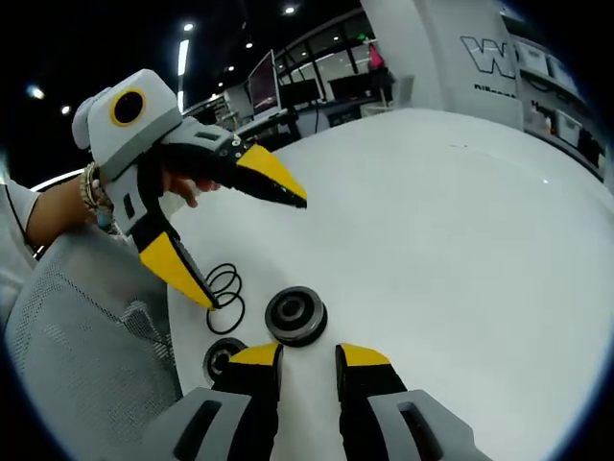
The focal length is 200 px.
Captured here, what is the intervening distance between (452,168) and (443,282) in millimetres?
226

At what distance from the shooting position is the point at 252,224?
10.59 inches

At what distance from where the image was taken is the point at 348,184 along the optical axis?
277 millimetres

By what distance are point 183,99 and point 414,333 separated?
18.037 ft

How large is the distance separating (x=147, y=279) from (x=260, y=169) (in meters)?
0.273

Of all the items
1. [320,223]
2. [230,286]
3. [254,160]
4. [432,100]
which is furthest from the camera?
[432,100]

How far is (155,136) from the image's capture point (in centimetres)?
10.1

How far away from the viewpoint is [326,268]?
17.7cm

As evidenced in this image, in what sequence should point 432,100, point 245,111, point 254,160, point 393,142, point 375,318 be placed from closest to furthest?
point 254,160 < point 375,318 < point 393,142 < point 432,100 < point 245,111

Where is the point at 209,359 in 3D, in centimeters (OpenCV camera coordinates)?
(-7.1, 8.3, 11.4)

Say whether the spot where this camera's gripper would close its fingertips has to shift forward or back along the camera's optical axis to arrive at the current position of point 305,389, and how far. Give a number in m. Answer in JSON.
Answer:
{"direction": "back", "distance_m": 0.021}

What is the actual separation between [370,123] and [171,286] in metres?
0.694

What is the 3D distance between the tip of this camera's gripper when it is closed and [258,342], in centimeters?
4.7

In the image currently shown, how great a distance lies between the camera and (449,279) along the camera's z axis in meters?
0.131

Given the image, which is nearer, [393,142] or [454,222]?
[454,222]

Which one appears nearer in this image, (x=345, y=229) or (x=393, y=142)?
(x=345, y=229)

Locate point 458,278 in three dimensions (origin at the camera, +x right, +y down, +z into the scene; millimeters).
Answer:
(118, 28, 128)

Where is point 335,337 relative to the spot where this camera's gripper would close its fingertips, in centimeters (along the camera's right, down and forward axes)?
(1.3, 0.3, 0.2)

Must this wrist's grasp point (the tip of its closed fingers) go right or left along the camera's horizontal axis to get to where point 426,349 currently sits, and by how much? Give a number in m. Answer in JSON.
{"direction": "right", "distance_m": 0.071}

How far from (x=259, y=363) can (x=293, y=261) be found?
119 millimetres

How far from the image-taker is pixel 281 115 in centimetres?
57.2

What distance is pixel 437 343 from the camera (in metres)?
0.101

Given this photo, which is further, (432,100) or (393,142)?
(432,100)

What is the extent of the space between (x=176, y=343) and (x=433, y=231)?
0.906 ft

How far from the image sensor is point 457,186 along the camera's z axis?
21.2cm

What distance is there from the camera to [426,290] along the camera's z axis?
0.132 m

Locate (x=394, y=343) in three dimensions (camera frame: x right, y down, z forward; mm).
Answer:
(55, 65, 112)
